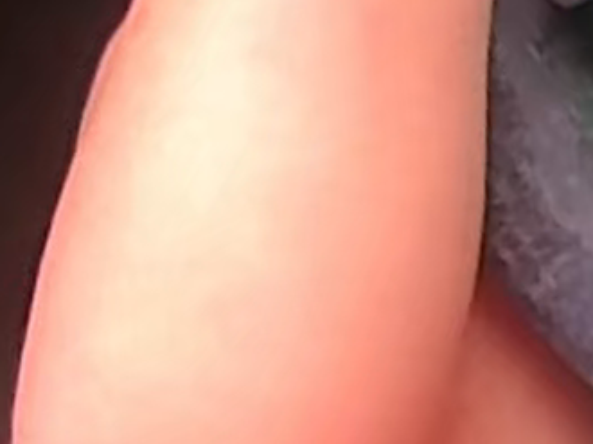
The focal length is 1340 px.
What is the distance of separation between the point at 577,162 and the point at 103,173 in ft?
0.334

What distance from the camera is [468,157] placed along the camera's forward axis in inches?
10.20

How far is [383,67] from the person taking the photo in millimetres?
236

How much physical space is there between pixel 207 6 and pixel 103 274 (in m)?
0.052

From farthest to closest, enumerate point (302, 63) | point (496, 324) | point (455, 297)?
point (496, 324) > point (455, 297) > point (302, 63)

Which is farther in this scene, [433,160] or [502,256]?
[502,256]

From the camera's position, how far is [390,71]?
0.237m

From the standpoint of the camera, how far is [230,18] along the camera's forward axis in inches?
9.20

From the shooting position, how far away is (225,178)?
23.4 cm

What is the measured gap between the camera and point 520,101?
0.285 meters

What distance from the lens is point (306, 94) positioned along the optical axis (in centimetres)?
23.3

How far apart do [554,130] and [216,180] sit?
0.086 metres

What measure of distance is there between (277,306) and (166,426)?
0.101 feet

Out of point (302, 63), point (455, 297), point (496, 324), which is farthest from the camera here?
point (496, 324)

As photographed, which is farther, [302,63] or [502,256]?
[502,256]

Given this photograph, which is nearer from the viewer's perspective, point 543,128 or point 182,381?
point 182,381

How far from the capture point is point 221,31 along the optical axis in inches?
9.21

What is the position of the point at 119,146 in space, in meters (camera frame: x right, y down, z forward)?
(-0.033, -0.014, 0.247)

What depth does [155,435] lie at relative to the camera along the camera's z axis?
24.3cm

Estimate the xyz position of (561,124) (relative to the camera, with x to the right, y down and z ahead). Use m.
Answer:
(0.056, -0.021, 0.285)

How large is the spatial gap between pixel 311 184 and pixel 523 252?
0.071 meters

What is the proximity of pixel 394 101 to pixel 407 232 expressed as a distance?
2.4cm

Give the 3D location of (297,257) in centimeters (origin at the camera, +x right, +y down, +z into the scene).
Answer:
(0.0, 0.6, 23.5)
